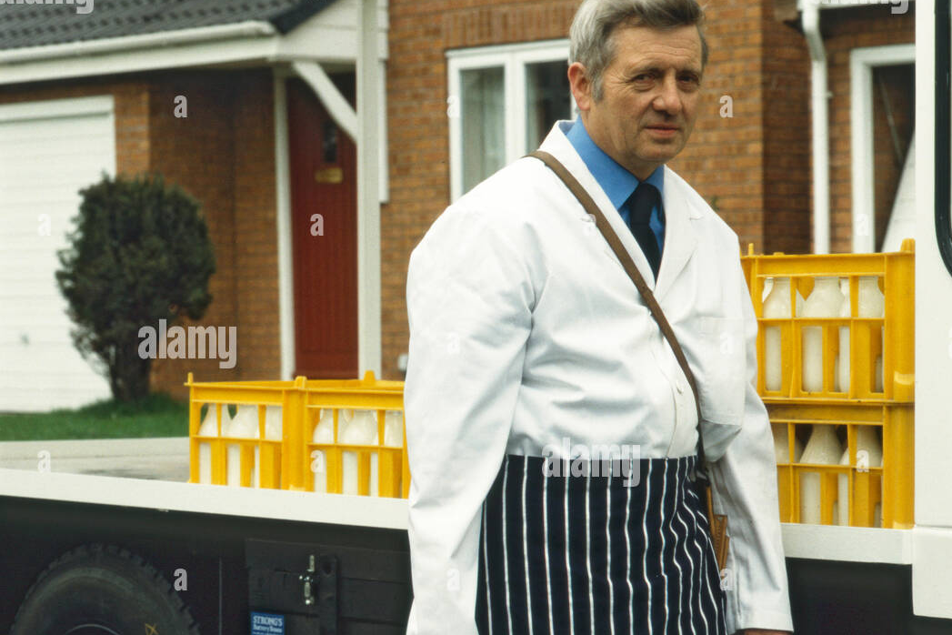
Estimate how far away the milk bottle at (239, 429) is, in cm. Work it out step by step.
Edge pixels: (241, 404), (241, 484)
True size ≈ 19.4 cm
Size in the image = 484 − 404 = 80 px
Focal length ≈ 2100 px
Depth = focal length × true size / size in the image = 2100 × 19.4 / 80 = 509.2 cm
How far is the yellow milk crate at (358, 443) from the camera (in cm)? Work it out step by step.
Edge pixels: (370, 373), (370, 496)
True size ≈ 27.8 cm
Size in the image = 496 − 373 = 123 px
Depth = focal length × true size / size in the image = 2100 × 27.8 / 123 = 474.6 cm
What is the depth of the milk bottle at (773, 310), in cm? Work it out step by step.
Edge pixels: (776, 278), (779, 391)
True size ≈ 22.6 cm
Size in the image = √((779 − 776)² + (391 − 278)²) = 113 px
Depth = focal length × true size / size in the image = 2100 × 22.6 / 113 = 420.0 cm
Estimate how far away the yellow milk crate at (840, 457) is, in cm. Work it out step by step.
Edge pixels: (776, 463), (914, 463)
True size ≈ 26.3 cm
Size in the image = 914 − 776 = 138 px
Depth = focal length × true size / size in the image = 2100 × 26.3 / 138 = 400.2 cm
